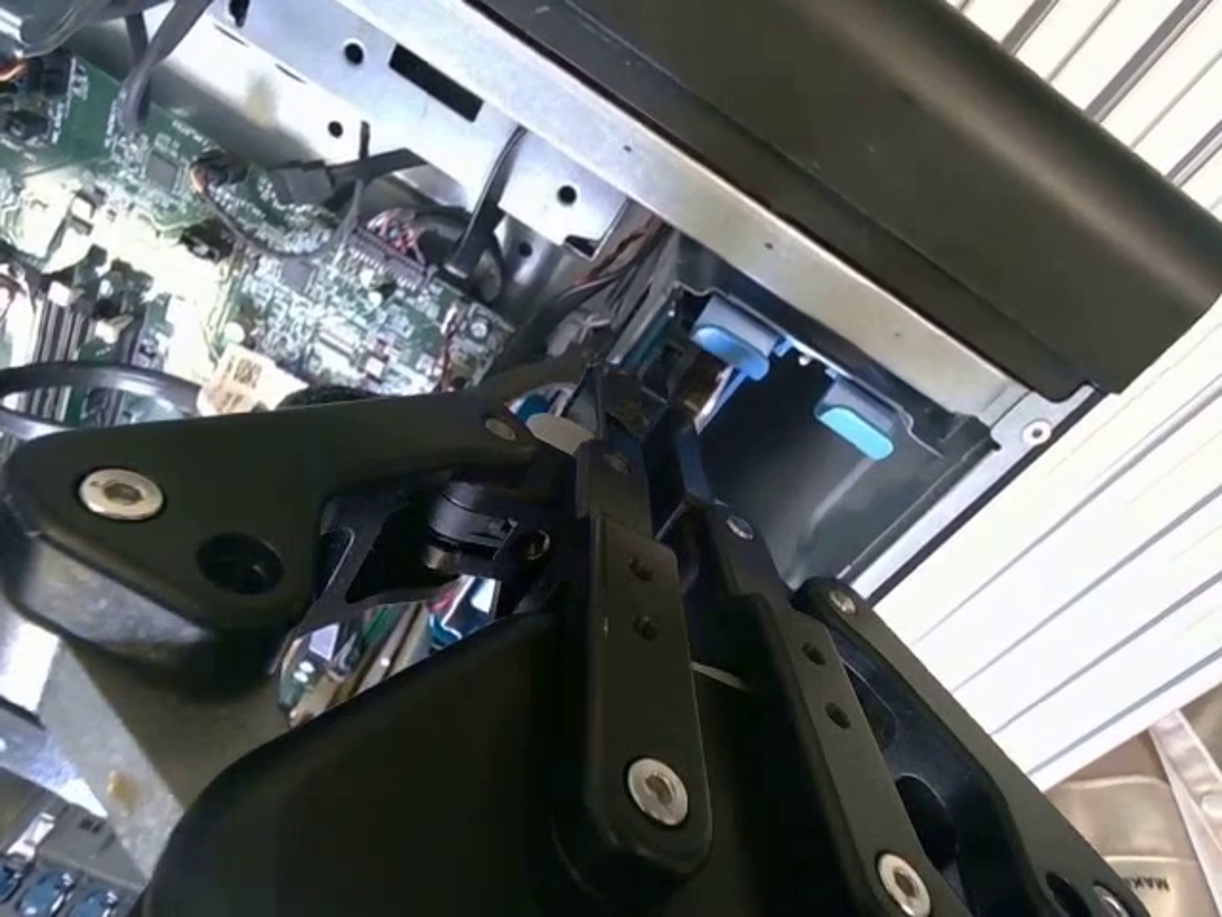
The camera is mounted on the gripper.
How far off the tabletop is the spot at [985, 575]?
0.0 inches
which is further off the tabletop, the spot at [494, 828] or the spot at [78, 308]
the spot at [494, 828]
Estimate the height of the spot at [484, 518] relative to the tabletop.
8.2 inches
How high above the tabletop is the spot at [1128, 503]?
0.0 inches
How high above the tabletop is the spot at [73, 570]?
9.8 inches
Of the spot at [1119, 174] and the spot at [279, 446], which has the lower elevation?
the spot at [1119, 174]
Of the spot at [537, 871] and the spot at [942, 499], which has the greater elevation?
the spot at [537, 871]
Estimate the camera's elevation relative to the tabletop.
11.6 inches
